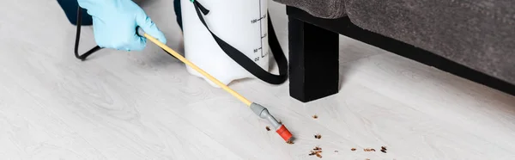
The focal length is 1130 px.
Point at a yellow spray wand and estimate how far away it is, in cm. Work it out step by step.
Position in the image: (244, 100)
Edges: (137, 29), (292, 136)
Size in pixels = √((292 - 137)² + (136 - 29)²) = 188 px
Physical size ≈ 36.6 cm
Depth = focal length × physical size / size in pixels = 1130 × 36.6 / 188 = 220.0 cm
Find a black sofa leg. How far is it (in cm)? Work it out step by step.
Position in the image: (312, 61)
Edges: (306, 22), (316, 99)
Size in pixels = √((316 - 306)² + (99 - 22)²) = 78 px
Physical size ≈ 16.0 cm
Depth = focal length × physical size / size in pixels = 1130 × 16.0 / 78 = 231.8 cm
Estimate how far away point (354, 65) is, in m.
2.55
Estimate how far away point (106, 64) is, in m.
2.65
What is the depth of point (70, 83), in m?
2.54
